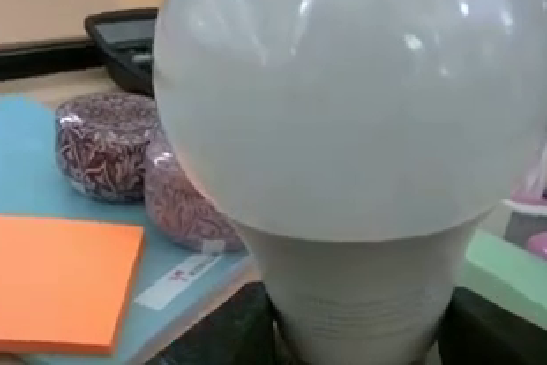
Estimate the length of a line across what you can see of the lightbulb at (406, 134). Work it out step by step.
Real size ≈ 4.9 cm
Endpoints: (168, 134), (546, 134)
Apparent size = 546 - 168 = 378 px
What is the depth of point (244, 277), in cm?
25.0
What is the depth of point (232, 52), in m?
0.066
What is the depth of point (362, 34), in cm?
6.2
